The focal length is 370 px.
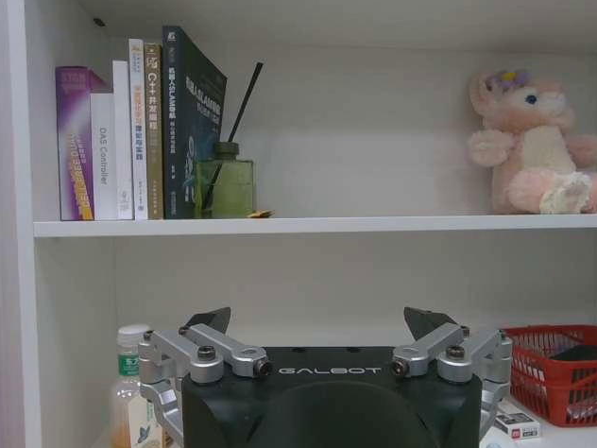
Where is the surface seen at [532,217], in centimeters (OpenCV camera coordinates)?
(31.2, -0.8, 49.2)

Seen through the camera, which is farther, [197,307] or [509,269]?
[509,269]

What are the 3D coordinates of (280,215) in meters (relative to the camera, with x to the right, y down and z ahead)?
(-0.035, -0.015, 0.701)

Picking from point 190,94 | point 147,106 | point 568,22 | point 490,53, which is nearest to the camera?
point 147,106

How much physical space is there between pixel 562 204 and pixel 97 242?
715mm

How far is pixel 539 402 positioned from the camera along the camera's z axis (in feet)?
2.019

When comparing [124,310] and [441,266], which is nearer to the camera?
[124,310]

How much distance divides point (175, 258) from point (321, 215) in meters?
0.283

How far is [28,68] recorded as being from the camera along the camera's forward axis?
1.415 feet

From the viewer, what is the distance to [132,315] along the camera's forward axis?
67.6 centimetres

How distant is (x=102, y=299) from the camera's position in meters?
0.615

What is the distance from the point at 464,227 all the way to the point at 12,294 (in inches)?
30.09

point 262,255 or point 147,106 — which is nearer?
point 147,106

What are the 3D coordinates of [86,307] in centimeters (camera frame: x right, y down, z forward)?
(-32.2, 12.7, 55.8)

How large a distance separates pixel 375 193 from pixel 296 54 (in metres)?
0.300

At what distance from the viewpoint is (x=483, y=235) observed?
0.741m

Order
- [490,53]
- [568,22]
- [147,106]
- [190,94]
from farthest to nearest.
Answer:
[490,53], [568,22], [190,94], [147,106]

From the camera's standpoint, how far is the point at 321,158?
2.315 feet

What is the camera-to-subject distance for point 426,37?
668mm

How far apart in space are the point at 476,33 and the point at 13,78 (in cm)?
70.3

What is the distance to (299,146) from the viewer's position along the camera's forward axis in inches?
27.60

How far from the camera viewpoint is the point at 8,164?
0.658 metres

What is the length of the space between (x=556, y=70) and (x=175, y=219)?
794 millimetres
